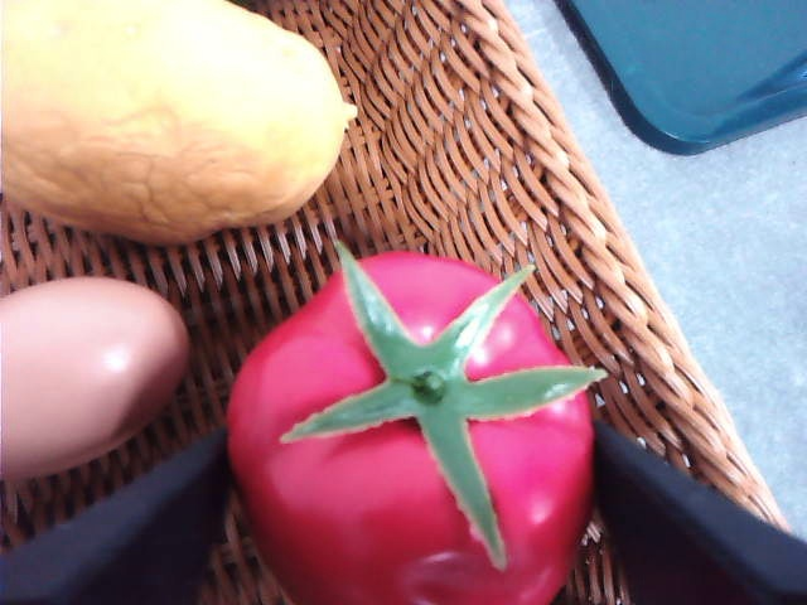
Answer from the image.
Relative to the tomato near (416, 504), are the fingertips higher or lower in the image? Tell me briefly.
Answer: The fingertips are higher in the image.
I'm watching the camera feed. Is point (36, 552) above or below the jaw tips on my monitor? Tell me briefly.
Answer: In the photo, point (36, 552) is below the jaw tips.
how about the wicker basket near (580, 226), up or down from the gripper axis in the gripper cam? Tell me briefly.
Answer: Up, in its own frame.
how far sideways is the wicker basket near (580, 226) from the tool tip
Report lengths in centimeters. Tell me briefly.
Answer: About 4.0 centimeters to the right.
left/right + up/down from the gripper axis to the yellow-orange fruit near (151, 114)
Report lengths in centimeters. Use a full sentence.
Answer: Move the gripper 6.0 centimeters to the left and 6.5 centimeters up.
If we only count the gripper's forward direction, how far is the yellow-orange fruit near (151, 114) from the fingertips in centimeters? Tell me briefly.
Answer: 3.3 centimeters forward.
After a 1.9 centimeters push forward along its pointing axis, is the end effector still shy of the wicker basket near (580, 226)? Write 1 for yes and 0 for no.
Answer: 1
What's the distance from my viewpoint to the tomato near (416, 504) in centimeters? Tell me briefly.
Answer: Its depth is about 9.0 centimeters.
